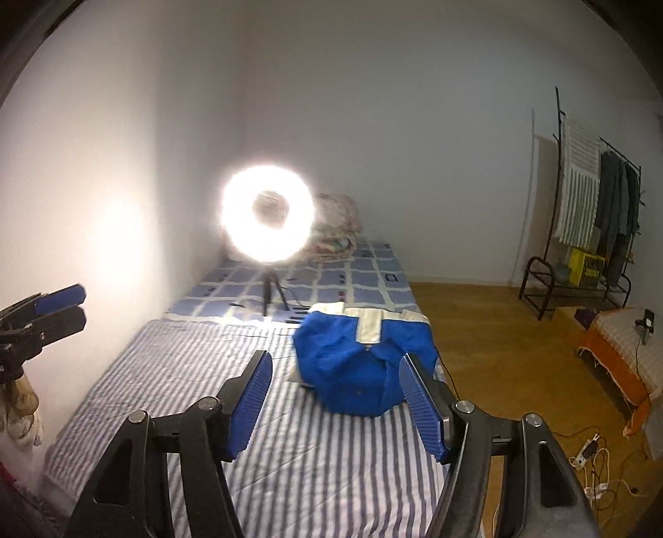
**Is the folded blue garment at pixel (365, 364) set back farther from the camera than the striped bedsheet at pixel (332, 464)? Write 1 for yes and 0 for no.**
1

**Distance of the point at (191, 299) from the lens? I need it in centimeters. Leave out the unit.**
97.5

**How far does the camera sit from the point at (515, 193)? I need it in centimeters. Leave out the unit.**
152.1

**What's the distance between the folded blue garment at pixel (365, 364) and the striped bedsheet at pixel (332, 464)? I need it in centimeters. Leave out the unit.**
22.2

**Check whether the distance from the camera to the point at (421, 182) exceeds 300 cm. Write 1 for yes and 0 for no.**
0

